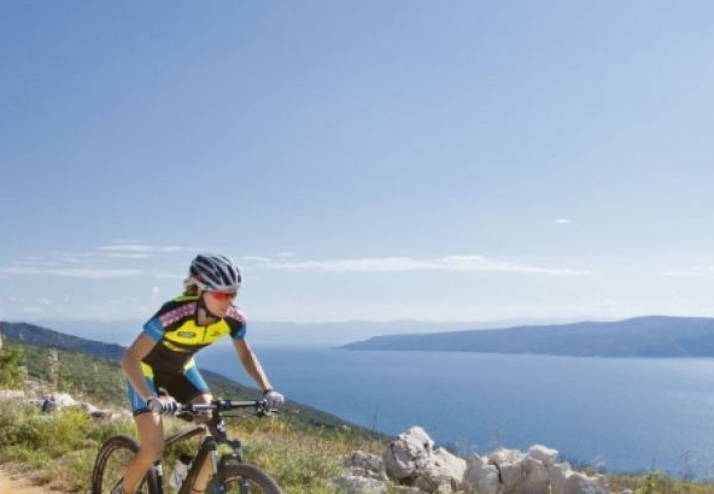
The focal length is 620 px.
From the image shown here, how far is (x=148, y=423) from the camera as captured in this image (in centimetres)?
590

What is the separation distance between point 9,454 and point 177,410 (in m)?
7.28

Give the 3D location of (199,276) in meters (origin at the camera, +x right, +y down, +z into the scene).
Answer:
(-1.41, 0.35, 5.86)

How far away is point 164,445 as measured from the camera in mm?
6022

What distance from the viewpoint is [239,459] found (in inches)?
217

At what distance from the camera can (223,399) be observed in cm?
590

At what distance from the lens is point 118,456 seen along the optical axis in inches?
270

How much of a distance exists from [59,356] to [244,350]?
27764 mm

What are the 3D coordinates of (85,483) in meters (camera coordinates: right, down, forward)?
(-3.95, 3.57, 9.08)

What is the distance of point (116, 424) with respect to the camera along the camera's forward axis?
12431 millimetres

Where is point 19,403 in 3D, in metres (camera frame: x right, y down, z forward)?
(-7.84, 3.86, 15.00)

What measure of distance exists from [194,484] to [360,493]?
3358 mm

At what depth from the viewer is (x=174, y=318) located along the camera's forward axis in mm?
5975

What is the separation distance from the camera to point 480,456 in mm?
14074

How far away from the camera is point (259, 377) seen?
6.16 metres
